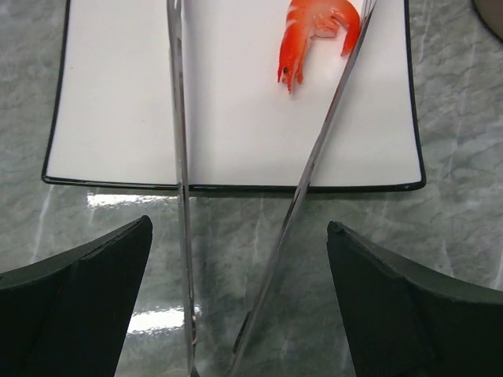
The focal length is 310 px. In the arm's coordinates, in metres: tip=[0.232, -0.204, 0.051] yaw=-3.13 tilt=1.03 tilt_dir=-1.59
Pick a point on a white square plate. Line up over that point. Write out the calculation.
White square plate: pixel (254, 131)
Where the gripper would land: (237, 229)
Error right in the picture ≈ 0.009 m
Error up in the picture ≈ 0.058 m
Picture right, in the arm's axes = (cos(yaw), sin(yaw)) = (cos(-3.13), sin(-3.13)) = (-1.000, -0.012)
Picture up, in the arm's axes = (-sin(yaw), cos(yaw)) = (0.012, -1.000)
Move = error right · picture right + error up · picture up = 0.009 · (-1.000, -0.012) + 0.058 · (0.012, -1.000) = (-0.008, -0.058) m
New position = tip + move = (0.232, -0.204) + (-0.008, -0.058) = (0.224, -0.262) m
Length of the move = √((-0.008)² + (-0.058)²) = 0.059 m
Lined up already (within 0.02 m)? 0.059 ≥ 0.02, so no
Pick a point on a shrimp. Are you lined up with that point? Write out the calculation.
Shrimp: pixel (311, 19)
Where the gripper would land: (237, 229)
Error right in the picture ≈ 0.044 m
Error up in the picture ≈ 0.130 m
Picture right, in the arm's axes = (cos(yaw), sin(yaw)) = (cos(-3.13), sin(-3.13)) = (-1.000, -0.012)
Picture up, in the arm's axes = (-sin(yaw), cos(yaw)) = (0.012, -1.000)
Move = error right · picture right + error up · picture up = 0.044 · (-1.000, -0.012) + 0.130 · (0.012, -1.000) = (-0.042, -0.131) m
New position = tip + move = (0.232, -0.204) + (-0.042, -0.131) = (0.190, -0.335) m
Length of the move = √((-0.042)² + (-0.131)²) = 0.138 m
Lined up (within 0.02 m)? 0.138 ≥ 0.02, so no
